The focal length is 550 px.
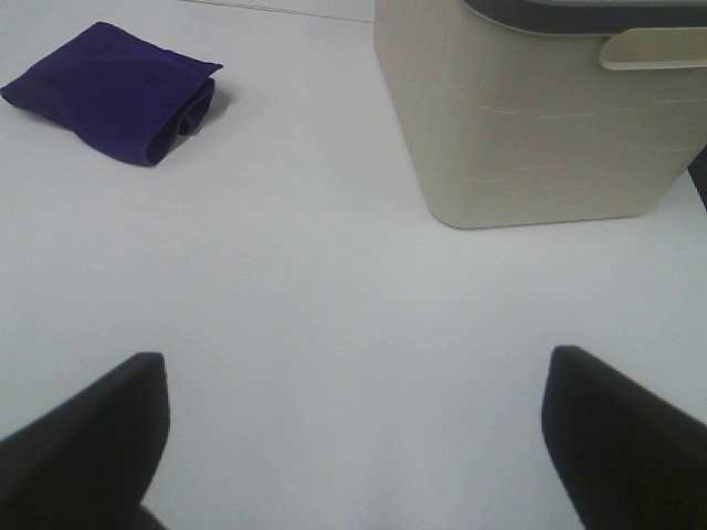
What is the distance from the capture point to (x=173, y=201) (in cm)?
47.1

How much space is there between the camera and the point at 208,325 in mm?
399

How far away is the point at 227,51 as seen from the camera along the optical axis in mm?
617

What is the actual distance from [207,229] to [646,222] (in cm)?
38.5

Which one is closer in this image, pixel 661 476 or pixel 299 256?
pixel 661 476

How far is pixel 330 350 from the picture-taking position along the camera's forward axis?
39.4cm

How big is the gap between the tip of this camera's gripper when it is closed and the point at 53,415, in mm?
57

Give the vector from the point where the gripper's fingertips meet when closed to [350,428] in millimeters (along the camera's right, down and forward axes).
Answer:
(-2, 87, 239)

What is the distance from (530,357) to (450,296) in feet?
0.240

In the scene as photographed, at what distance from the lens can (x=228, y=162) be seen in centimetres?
50.6

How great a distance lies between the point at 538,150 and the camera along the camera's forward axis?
406 millimetres

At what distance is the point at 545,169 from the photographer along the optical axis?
1.392ft

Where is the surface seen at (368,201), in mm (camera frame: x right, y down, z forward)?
(13, -39, 488)

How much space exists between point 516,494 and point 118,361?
0.272 m

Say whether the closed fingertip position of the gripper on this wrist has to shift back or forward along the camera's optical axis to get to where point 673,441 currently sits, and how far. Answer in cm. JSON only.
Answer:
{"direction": "back", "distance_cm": 4.0}

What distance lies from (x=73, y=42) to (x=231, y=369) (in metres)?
0.395

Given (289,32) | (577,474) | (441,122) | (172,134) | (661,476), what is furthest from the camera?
(289,32)

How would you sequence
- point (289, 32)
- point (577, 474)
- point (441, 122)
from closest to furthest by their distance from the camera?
point (577, 474) → point (441, 122) → point (289, 32)

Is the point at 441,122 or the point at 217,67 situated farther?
the point at 217,67

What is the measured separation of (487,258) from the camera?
0.458 metres

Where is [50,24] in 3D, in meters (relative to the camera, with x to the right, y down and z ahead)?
(-0.338, -0.247, 0.622)

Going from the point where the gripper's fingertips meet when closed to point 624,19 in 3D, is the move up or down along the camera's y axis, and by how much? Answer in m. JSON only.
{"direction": "up", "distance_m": 0.163}

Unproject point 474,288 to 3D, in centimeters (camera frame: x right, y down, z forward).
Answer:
(9.6, 3.4, 43.8)

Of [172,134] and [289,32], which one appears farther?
[289,32]

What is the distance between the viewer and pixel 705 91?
0.383 m

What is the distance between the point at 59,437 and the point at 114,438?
0.045 ft

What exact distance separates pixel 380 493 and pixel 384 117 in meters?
0.361
